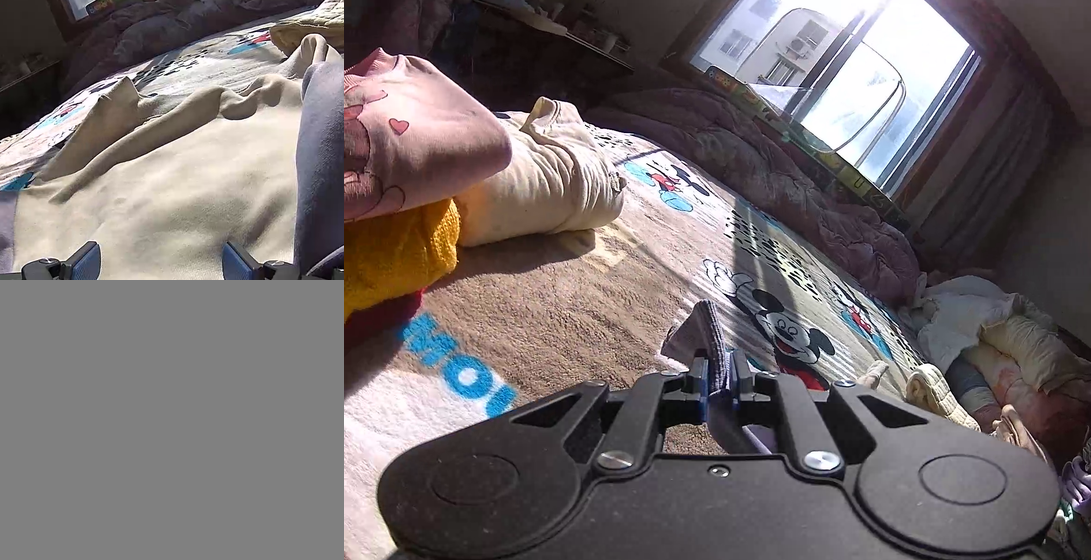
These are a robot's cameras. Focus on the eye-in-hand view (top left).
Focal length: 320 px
Need depth of point (312, 78) from the camera. No need to be exact. -> 7 in.
Point (329, 54) and the cream sweatshirt at (166, 191): which one is nearer to the camera? -> The cream sweatshirt at (166, 191).
Checking: how far is point (336, 247) from my camera right now? No need to be exact. -> 4 in.
how much further back is point (21, 115) compared to point (119, 239)
No need to be exact. -> 74 in.
Judge whether point (96, 159) lies more than 30 in away from the camera. True or false? -> False.
2.9 in: is point (235, 279) farther than that from the camera? True or false? -> True.
